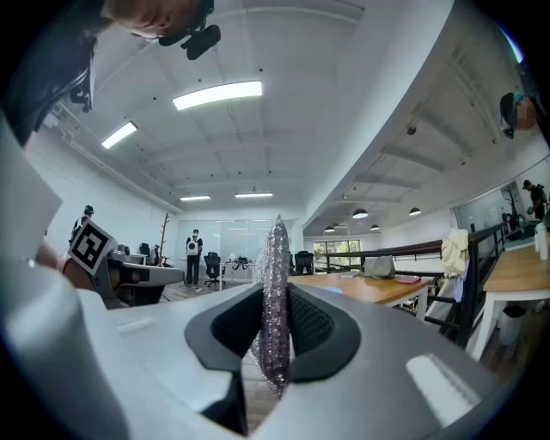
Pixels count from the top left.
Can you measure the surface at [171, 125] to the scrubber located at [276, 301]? 402 cm
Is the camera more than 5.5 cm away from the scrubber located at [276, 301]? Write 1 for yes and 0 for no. 1
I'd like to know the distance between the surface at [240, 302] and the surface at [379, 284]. 109 cm
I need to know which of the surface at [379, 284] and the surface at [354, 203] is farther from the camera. the surface at [354, 203]
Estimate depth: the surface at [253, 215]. 487 cm
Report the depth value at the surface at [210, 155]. 335 cm
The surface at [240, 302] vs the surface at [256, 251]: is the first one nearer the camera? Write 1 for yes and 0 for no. 1
